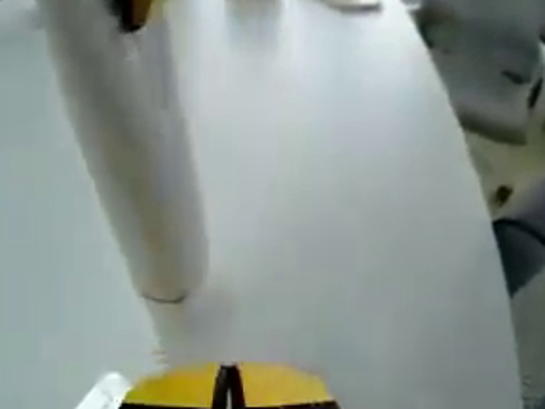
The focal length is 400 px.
Operator: Is the surface at [291, 97] more remote from the camera than the surface at [31, 311]?
Robot: Yep
Operator: Who's farther from the camera here, the surface at [84, 265] or the surface at [511, 92]?
Robot: surface at [511, 92]
Operator: please estimate depth for the surface at [281, 343]
Answer in inches. Roughly is fine. Number only.
Robot: 7
Operator: What is the depth value of the surface at [329, 282] in inches? Roughly is fine. Number only.
Robot: 8
Operator: What's the depth to the surface at [471, 111] in inches? Roughly is fine. Number only.
Robot: 41
